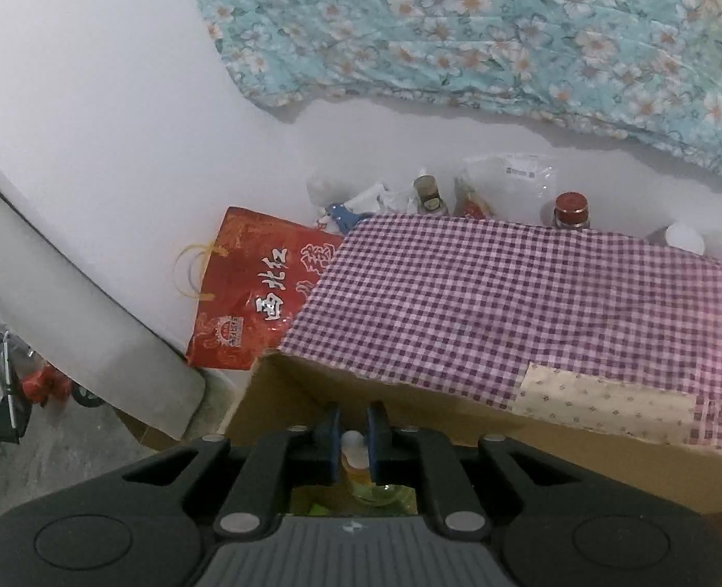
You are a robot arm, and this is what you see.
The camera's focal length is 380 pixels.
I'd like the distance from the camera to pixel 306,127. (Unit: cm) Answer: It's roughly 88.0 cm from the lens.
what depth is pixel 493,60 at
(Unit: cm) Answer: Approximately 53.8 cm.
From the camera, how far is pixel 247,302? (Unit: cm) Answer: It's about 64.6 cm away.
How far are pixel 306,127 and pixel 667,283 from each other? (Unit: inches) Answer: approx 33.6 in
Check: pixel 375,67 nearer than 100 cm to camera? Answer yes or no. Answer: Yes
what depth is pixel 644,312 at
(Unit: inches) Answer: 8.2 in.
